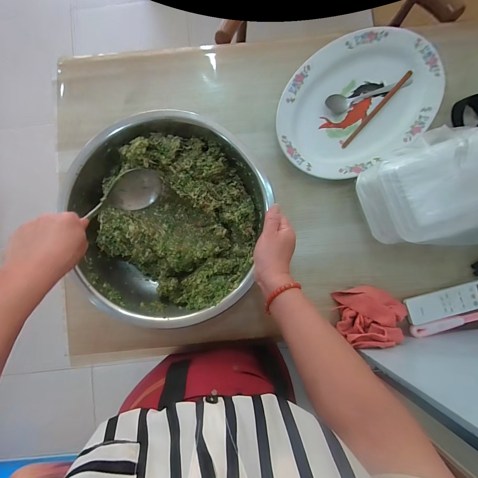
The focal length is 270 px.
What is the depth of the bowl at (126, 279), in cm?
47.7
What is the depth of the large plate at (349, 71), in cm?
52.4
